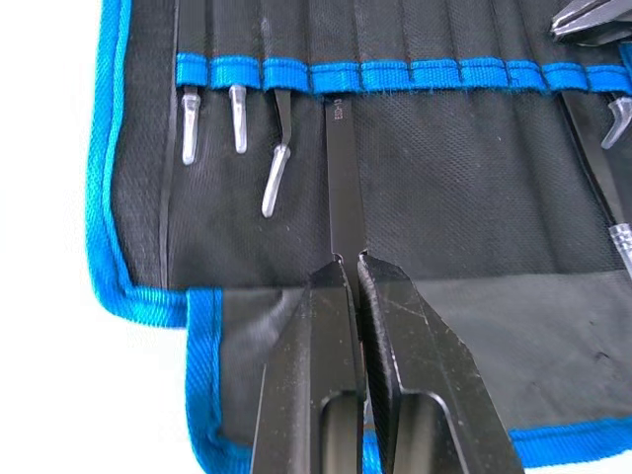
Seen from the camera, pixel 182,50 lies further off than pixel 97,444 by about 1.2 inches.
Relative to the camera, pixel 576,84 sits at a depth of 5.9 inches.
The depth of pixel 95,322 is 4.5 inches.
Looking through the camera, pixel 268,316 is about 4.4 inches away.
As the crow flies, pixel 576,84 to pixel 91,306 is 7.5 inches.
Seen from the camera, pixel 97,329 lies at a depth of 4.5 inches.
